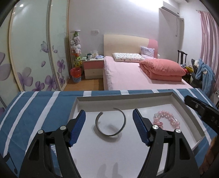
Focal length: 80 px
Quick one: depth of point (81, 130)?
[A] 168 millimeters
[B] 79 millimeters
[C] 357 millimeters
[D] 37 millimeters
[A]

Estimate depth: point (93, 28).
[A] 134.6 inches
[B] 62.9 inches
[B]

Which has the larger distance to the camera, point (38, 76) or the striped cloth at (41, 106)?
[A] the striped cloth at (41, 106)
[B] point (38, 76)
[B]

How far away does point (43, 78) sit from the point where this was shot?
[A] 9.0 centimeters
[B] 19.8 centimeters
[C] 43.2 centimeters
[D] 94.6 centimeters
[D]

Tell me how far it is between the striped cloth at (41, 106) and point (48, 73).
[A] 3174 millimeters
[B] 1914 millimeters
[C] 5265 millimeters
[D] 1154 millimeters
[D]

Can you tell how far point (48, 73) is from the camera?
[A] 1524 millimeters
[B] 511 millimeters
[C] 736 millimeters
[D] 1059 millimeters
[D]

